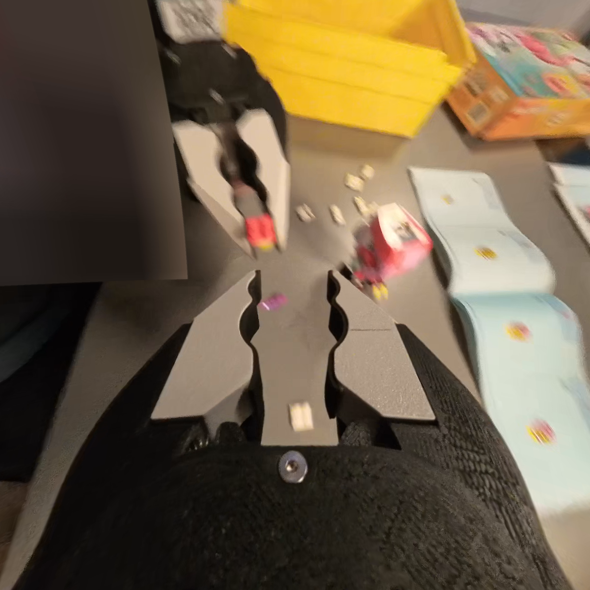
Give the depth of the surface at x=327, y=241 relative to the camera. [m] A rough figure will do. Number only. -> 0.28
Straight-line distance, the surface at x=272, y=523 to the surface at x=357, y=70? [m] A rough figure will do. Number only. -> 0.40
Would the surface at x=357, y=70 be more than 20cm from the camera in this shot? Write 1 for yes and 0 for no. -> 1
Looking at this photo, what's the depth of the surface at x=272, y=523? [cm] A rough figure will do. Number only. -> 4
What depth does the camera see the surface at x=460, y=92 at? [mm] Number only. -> 386
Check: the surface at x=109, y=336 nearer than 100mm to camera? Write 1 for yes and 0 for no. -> 0
